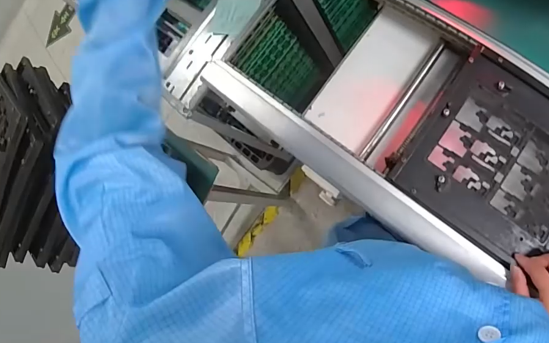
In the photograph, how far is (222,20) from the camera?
26.54 inches

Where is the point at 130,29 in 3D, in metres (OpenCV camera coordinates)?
(-0.145, -0.135, 0.333)

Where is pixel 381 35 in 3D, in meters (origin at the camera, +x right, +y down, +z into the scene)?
(0.186, -0.237, 0.612)

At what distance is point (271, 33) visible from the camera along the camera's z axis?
0.83m

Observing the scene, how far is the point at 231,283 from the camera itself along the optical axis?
10.45 inches

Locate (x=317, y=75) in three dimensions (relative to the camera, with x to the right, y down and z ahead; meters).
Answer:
(0.122, -0.275, 1.050)

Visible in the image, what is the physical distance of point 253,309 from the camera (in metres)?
0.25

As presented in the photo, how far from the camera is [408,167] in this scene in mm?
479

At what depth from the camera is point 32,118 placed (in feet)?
1.54

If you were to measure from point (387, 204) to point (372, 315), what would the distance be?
0.780 feet

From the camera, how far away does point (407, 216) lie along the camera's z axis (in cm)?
46.6

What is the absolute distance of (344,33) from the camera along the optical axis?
99.3 cm

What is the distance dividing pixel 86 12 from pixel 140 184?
19.6cm

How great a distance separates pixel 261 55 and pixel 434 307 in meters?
0.72

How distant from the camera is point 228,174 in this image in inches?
55.02

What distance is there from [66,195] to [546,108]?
0.59 meters

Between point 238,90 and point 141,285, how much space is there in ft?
1.33

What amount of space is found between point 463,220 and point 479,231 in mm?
27
